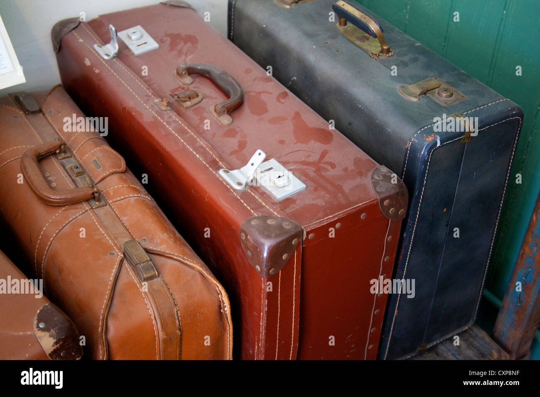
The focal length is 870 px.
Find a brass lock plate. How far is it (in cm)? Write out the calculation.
Pixel: (432, 91)
Edge pixels: (397, 88), (466, 97)
Size in the image = sqrt((466 - 397)^2 + (97 - 88)^2) = 70 px
Physical size ≈ 8.8 cm
Distance from the camera = focal length * physical size / size in the image = 870 * 8.8 / 70 = 109.4 cm
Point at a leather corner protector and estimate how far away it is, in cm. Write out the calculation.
Pixel: (269, 242)
Edge pixels: (253, 266), (286, 219)
Size in the image = sqrt((286 - 253)^2 + (266 - 219)^2) = 57 px
Physical size ≈ 6.5 cm
Distance from the camera = focal length * physical size / size in the image = 870 * 6.5 / 57 = 99.2 cm
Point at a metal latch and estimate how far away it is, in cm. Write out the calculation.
Pixel: (264, 177)
Edge pixels: (220, 170), (304, 185)
Size in the image = sqrt((304 - 220)^2 + (185 - 170)^2) = 85 px
Physical size ≈ 10.2 cm
Distance from the camera = focal length * physical size / size in the image = 870 * 10.2 / 85 = 104.4 cm
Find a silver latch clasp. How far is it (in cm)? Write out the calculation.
Pixel: (243, 172)
Edge pixels: (229, 183), (266, 154)
Size in the image = sqrt((266 - 229)^2 + (183 - 154)^2) = 47 px
Physical size ≈ 5.5 cm
Distance from the camera = focal length * physical size / size in the image = 870 * 5.5 / 47 = 101.8 cm
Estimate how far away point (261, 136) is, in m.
1.111
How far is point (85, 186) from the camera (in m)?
1.085
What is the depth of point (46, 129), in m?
1.180
